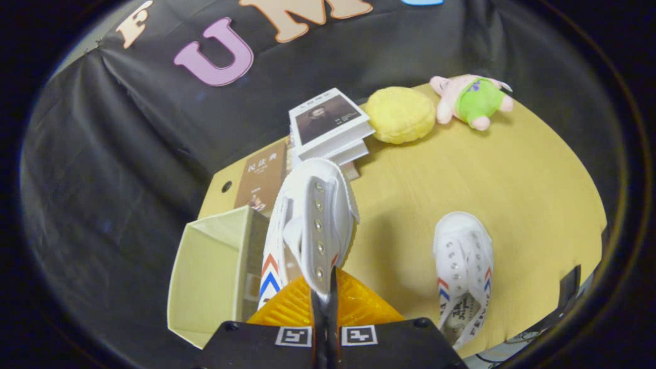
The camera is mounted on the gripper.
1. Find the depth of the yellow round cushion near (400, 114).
It's 38.5cm away.
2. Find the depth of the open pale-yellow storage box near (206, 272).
It's 32.8cm away.
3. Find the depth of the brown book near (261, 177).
It's 55.0cm away.
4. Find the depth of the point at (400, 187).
It's 38.7cm away.
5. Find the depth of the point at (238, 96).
It's 68.1cm away.
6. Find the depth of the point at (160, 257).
It's 60.1cm away.
